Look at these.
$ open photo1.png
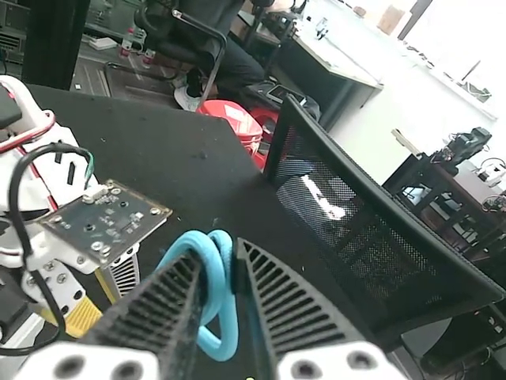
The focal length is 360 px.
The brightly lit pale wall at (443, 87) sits 2.09 m from the camera.
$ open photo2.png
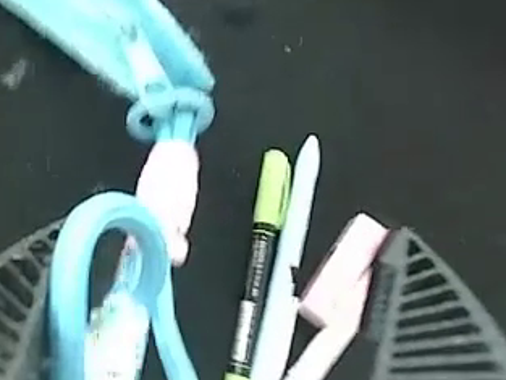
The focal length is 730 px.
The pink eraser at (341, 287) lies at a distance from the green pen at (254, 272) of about 0.04 m.
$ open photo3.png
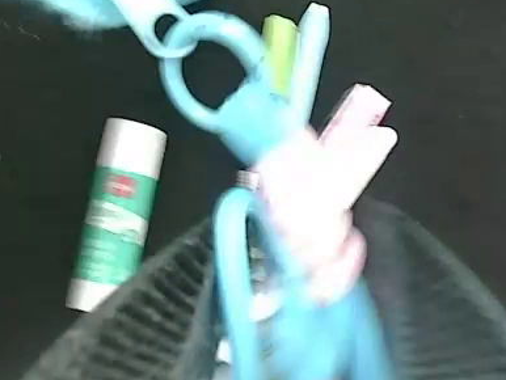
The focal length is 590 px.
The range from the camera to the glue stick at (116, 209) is 0.26 m.
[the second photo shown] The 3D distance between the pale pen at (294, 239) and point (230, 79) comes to 0.09 m.
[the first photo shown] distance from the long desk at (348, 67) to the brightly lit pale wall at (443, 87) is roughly 0.58 m
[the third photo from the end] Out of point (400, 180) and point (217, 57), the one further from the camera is point (217, 57).
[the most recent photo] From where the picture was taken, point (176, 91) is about 0.28 m away.
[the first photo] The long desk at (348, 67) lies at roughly 2.35 m from the camera.
